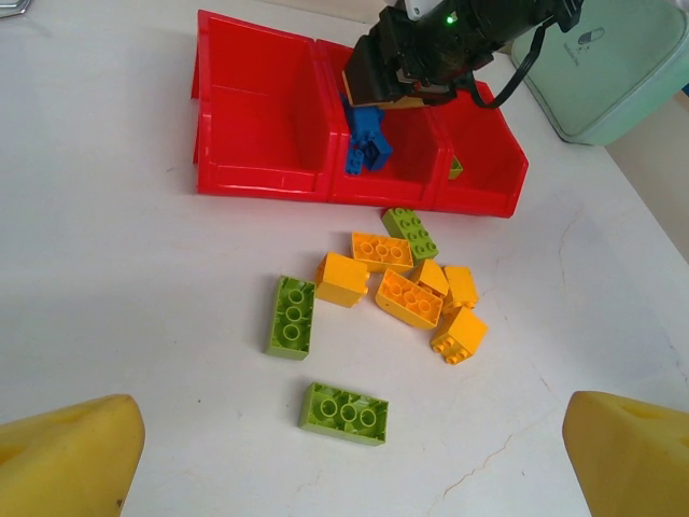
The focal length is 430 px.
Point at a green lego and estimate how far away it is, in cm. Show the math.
Location: (334, 411)
Endpoints: (304, 404), (385, 425)
Size in the image = sqrt((385 - 304)^2 + (425 - 404)^2) = 84 px
Physical size ≈ 6.6 cm
Depth = focal length * physical size / size in the image = 430 * 6.6 / 84 = 33.8 cm
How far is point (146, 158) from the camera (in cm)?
38.6
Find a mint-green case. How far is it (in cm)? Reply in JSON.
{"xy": [601, 75], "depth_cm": 66.0}
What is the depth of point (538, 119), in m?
0.730
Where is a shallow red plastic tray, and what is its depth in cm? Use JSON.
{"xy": [273, 131], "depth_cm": 46.3}
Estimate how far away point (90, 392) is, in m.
0.278
